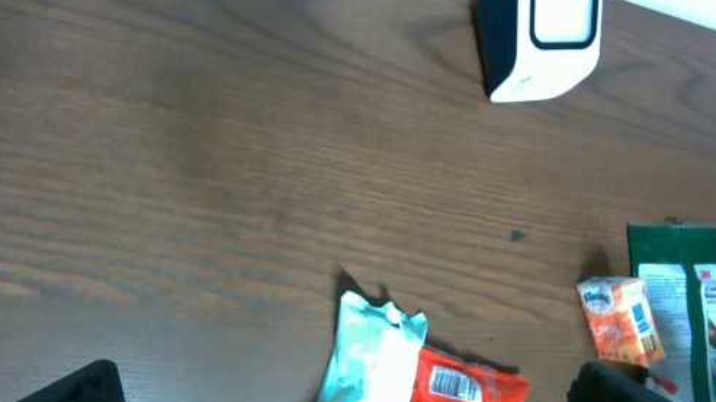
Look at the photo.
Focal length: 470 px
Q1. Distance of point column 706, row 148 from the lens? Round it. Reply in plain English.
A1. I'd estimate 21 inches.

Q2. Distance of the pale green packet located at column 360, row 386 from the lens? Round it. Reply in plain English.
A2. I'd estimate 13 inches.

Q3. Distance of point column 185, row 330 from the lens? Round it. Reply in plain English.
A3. I'd estimate 13 inches.

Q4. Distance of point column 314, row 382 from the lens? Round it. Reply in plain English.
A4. I'd estimate 14 inches.

